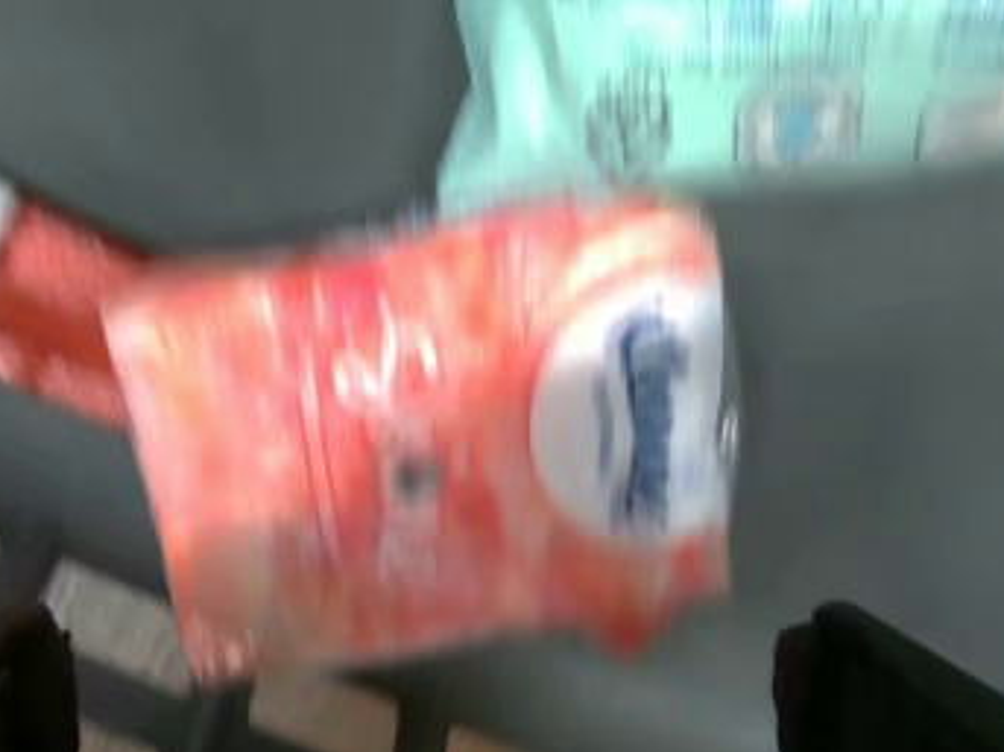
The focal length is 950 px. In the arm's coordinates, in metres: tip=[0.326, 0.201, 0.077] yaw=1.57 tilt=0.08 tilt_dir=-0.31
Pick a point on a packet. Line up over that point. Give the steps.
Packet: at (431, 405)
Spot straight below the gripper: (437, 488)
Offset right in the picture ≈ -0.001 m
Offset up in the picture ≈ 0.010 m
Picture right, in the arm's axes = (cos(yaw), sin(yaw)) = (cos(1.57), sin(1.57)) = (0.001, 1.000)
Picture up, in the arm's axes = (-sin(yaw), cos(yaw)) = (-1.000, 0.001)
Move = offset right × picture right + offset up × picture up = -0.001 × (0.001, 1.000) + 0.010 × (-1.000, 0.001) = (-0.010, -0.001) m
Goal = tip + move = (0.326, 0.201) + (-0.010, -0.001) = (0.316, 0.200) m
Distance to move = √((-0.010)² + (-0.001)²) = 0.010 m
Lined up before the move (within 0.02 m)? 0.010 < 0.02, so yes
